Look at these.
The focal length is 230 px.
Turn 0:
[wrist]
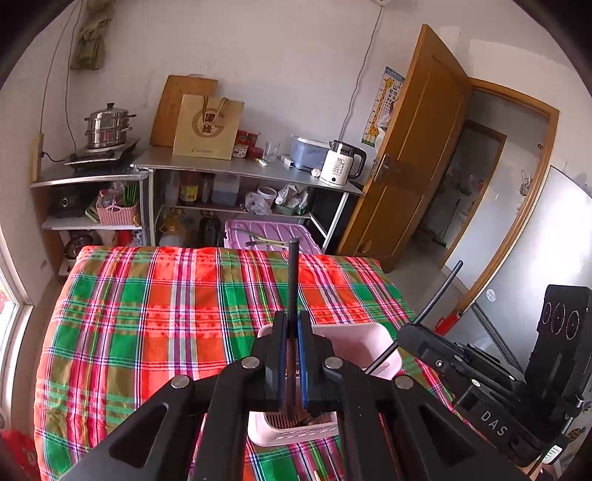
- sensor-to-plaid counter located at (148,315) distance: 30 cm
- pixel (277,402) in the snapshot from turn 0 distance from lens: 7 cm
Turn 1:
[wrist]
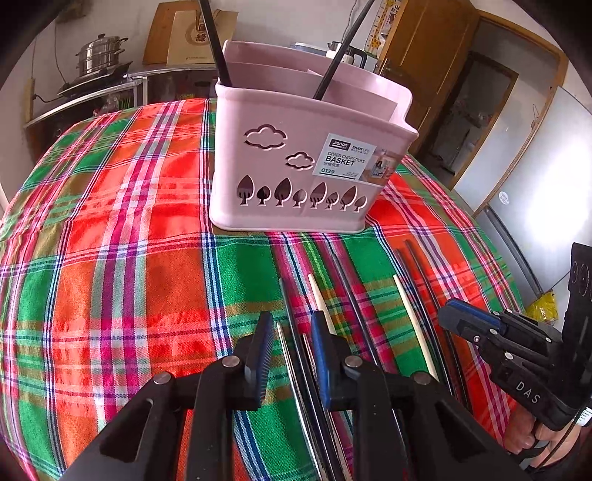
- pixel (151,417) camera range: 5 cm
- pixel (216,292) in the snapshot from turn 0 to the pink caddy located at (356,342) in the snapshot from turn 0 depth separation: 14 cm
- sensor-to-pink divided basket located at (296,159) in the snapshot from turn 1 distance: 14 cm
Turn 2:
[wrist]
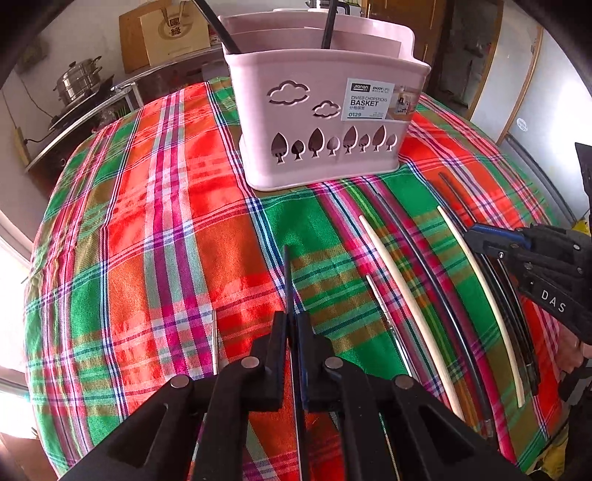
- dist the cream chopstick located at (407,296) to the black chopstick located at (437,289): 3 cm
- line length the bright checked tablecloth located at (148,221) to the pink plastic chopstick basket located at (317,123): 15 cm
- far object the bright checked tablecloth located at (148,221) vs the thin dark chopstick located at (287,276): the bright checked tablecloth
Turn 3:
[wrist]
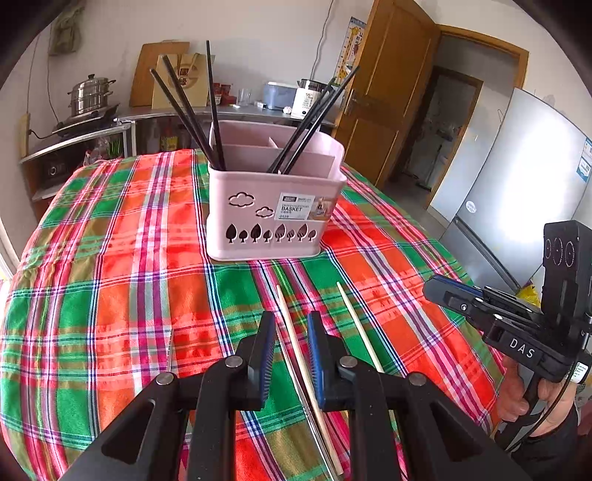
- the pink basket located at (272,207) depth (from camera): 23 cm
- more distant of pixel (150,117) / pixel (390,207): pixel (150,117)
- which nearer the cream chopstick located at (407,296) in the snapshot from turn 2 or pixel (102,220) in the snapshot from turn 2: the cream chopstick located at (407,296) in the snapshot from turn 2
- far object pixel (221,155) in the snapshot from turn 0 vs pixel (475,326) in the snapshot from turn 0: pixel (221,155) in the snapshot from turn 0
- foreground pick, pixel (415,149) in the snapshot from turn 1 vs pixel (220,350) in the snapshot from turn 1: pixel (220,350) in the snapshot from turn 1
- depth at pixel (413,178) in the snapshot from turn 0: 133 cm
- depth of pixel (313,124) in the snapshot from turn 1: 12 cm
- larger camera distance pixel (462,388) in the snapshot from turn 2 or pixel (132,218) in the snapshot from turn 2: pixel (132,218) in the snapshot from turn 2
